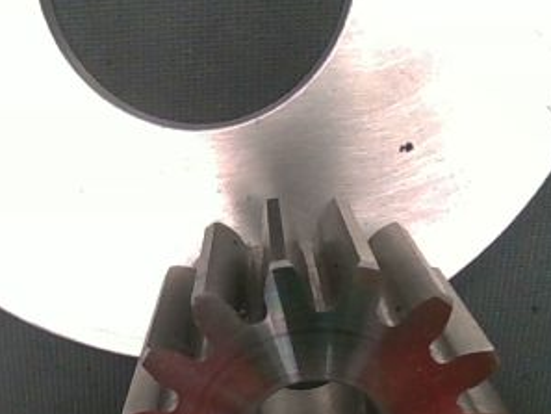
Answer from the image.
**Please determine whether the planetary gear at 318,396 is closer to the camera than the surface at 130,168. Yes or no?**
Yes.

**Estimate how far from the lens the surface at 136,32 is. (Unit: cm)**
Roughly 12.4 cm.

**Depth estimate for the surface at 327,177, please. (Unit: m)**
Roughly 0.124 m.

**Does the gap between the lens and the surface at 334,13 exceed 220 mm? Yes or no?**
No.

